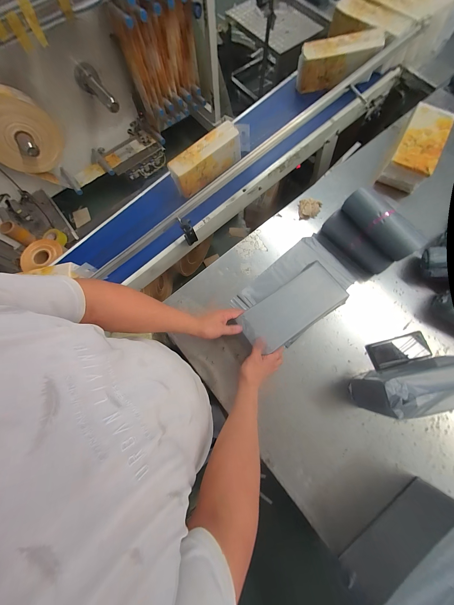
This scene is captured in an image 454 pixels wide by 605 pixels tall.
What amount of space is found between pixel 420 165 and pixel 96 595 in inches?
44.65

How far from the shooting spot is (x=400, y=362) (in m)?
0.625

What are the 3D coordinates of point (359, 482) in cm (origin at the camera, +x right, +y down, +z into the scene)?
(34.9, 47.2, 56.4)

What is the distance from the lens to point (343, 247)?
698 millimetres

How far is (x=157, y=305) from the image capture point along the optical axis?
48.6 centimetres

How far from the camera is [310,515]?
546mm

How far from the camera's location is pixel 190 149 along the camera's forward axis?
2.930 feet

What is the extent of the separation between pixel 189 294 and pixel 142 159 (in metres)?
1.583

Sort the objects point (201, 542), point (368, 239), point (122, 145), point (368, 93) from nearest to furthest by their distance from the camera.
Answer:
1. point (201, 542)
2. point (368, 239)
3. point (368, 93)
4. point (122, 145)

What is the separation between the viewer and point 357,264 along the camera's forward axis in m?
0.715

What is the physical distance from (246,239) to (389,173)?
0.554 m

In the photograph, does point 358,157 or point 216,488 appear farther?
point 358,157

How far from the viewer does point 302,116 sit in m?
0.889

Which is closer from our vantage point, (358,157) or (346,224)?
(346,224)

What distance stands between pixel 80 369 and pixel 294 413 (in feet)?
1.864

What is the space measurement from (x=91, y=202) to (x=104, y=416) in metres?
2.213

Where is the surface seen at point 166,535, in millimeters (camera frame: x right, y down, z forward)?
(-54, 207, 190)

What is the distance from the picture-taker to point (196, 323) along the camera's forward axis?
0.522m

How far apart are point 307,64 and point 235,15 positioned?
1580 millimetres

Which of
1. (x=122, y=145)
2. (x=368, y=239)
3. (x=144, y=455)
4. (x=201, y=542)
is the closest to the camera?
(x=144, y=455)

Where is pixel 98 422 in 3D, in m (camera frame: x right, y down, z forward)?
(-0.123, 0.115, 0.206)

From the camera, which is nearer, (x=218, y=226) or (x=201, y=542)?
(x=201, y=542)

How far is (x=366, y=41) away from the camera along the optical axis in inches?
35.14
